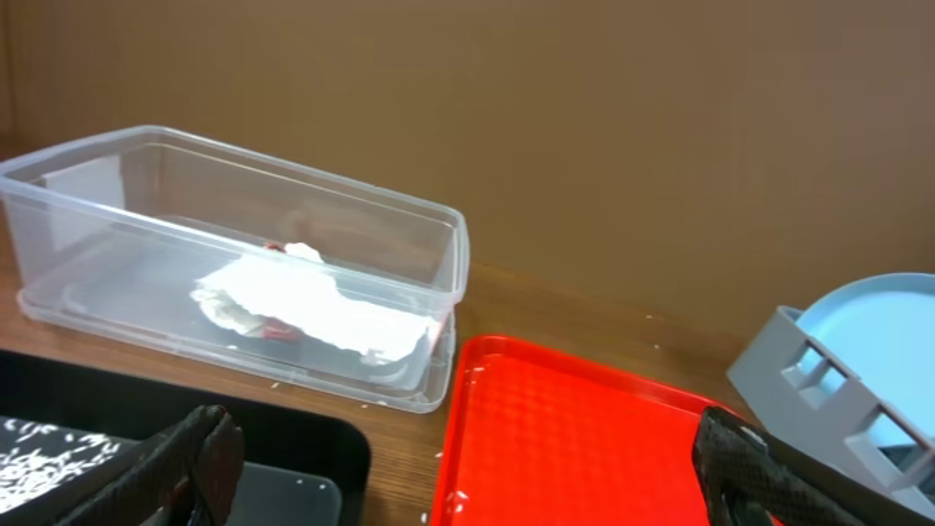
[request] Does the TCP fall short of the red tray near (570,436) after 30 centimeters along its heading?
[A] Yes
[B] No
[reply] B
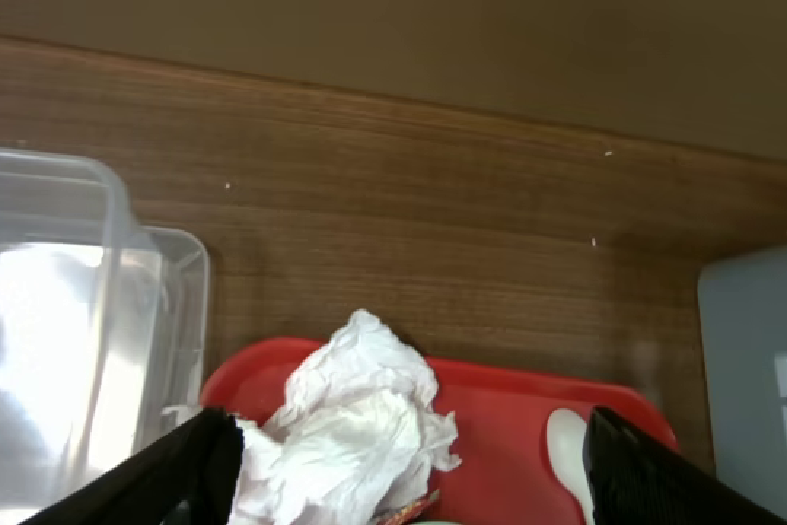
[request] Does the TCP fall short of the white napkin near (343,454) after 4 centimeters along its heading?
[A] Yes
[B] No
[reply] A
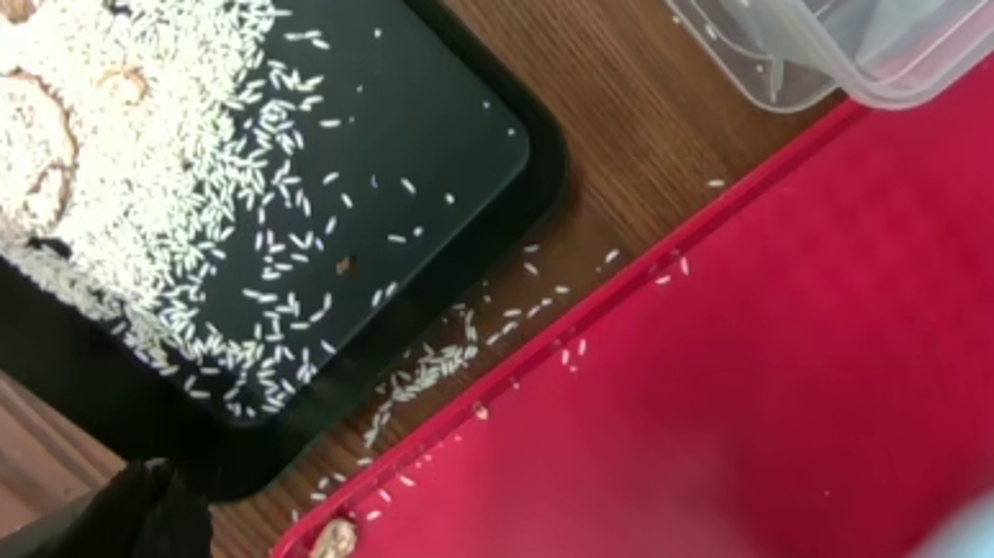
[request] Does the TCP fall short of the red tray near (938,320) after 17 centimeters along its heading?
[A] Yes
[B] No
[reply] A
